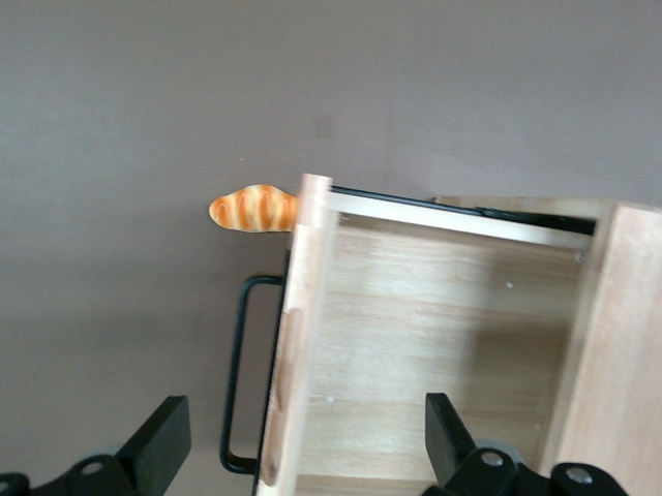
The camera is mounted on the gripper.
<question>In gripper-forward terms, how far away is the drawer @ (434, 341) from the tips?
a. 30.7 centimeters
b. 21.9 centimeters</question>
<answer>b. 21.9 centimeters</answer>
<question>so is the drawer @ (434, 341) left of the tool tip or what
a. Yes
b. No</question>
<answer>b. No</answer>
